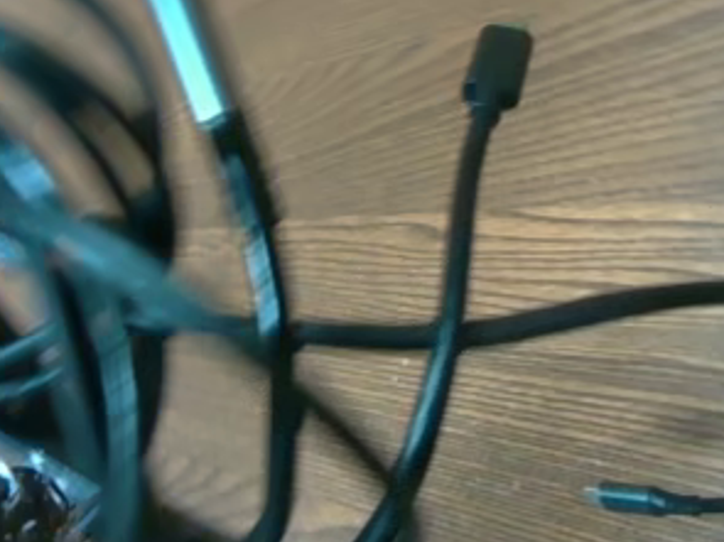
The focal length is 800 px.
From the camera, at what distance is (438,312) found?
41.7cm

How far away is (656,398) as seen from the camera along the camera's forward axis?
0.317 m

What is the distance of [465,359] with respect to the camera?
1.305 feet

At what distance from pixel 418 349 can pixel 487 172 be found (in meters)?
0.101

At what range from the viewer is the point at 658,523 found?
0.989 ft

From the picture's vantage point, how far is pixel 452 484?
1.247 feet

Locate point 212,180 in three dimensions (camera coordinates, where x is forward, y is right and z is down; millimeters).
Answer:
(639, -114, -72)

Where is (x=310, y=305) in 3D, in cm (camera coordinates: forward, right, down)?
(50.1, -2.9, 2.0)

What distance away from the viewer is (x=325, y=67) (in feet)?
1.882

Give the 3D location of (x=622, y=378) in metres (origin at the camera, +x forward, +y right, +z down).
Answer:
(0.331, 0.111, 0.046)

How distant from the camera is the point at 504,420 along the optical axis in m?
0.369

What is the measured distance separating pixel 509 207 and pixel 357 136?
150 millimetres

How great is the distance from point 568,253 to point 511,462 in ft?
0.327

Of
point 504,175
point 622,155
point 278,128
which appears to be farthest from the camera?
point 278,128

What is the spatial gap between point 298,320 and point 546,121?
196 mm

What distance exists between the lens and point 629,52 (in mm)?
378

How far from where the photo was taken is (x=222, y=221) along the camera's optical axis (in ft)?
1.991

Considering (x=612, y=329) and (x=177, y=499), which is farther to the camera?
(x=177, y=499)

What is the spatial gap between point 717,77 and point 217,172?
402 millimetres

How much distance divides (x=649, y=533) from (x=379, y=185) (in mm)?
262

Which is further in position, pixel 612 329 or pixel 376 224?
pixel 376 224

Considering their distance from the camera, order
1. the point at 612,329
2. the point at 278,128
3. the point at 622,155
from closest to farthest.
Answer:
the point at 612,329 < the point at 622,155 < the point at 278,128

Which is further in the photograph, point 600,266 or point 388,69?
point 388,69
